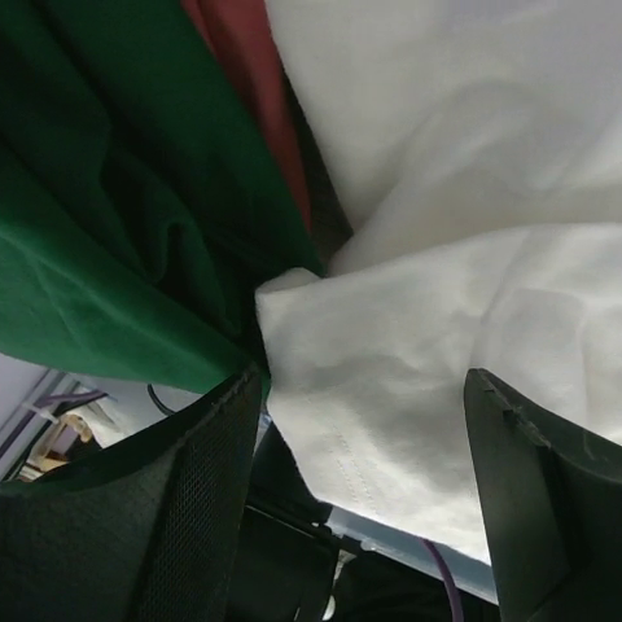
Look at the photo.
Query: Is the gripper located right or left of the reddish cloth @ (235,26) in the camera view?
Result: Right.
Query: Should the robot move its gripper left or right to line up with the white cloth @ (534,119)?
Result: Right.
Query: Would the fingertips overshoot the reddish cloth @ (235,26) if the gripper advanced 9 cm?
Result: Yep.
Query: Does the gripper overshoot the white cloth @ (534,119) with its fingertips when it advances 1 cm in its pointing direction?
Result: Nope.
